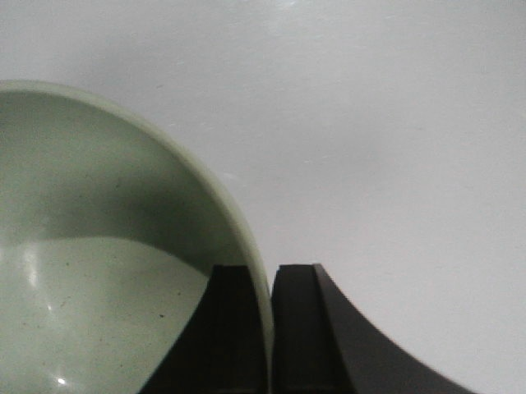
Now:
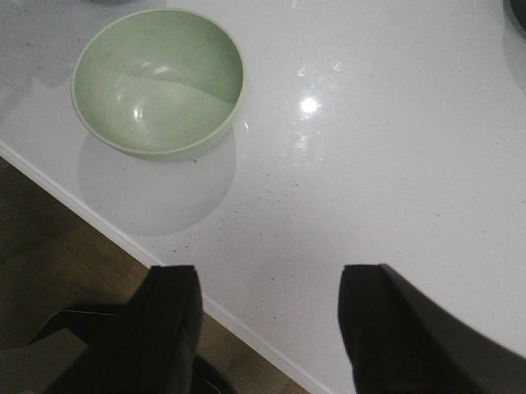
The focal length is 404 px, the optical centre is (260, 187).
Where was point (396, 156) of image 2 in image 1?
[396, 317]
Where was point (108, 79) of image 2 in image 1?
out of view
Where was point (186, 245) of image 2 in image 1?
out of view
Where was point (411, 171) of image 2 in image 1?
[420, 340]
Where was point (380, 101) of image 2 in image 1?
[362, 220]
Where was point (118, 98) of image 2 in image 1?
out of view
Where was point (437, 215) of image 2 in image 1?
out of view
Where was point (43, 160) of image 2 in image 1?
out of view
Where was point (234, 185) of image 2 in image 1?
out of view
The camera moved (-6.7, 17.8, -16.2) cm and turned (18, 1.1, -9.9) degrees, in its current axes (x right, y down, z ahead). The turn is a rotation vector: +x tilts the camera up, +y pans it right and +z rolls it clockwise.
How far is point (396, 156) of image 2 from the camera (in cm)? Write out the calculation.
Match in image 1: (396, 317)
Lens distortion: small
With the camera's turn undone = (396, 317) rotated by (-18, -1.1, 9.9) degrees = (371, 504)
Shift in y = 504 - 156 = 348 px
Pixels from centre = 504 - 187 = 317 px
Depth = (focal length * move down - pixels from centre * move ahead) / shift = (404 * 17.8 - 317 * (-16.2)) / 348 = (7191.2 - (-5135.4)) / 348 = 12326.6 / 348 = 35.4 cm
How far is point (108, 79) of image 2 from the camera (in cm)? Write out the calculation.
Match in image 1: out of view, so can't triangulate
Depth ~ 33.9 cm
